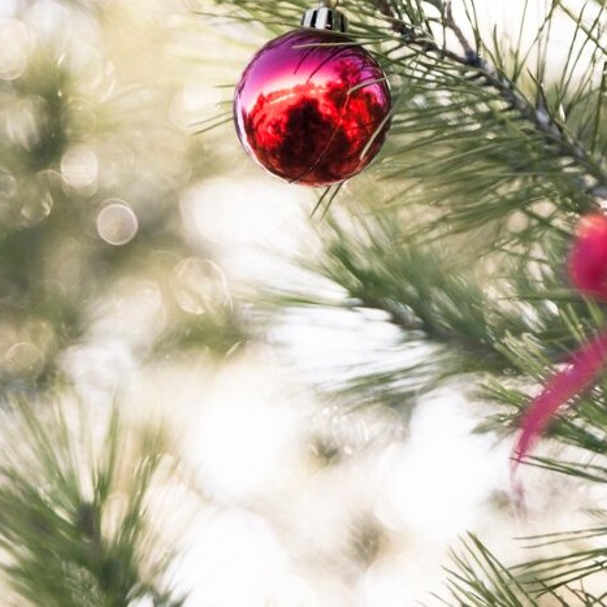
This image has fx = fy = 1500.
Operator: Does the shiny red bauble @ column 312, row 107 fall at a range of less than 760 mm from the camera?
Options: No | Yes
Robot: Yes
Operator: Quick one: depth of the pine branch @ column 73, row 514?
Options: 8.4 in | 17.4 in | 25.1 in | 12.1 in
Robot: 25.1 in
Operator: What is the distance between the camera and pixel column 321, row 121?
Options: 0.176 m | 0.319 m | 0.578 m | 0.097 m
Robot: 0.578 m
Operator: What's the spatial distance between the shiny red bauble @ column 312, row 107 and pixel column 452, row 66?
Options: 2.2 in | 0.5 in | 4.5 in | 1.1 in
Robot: 2.2 in
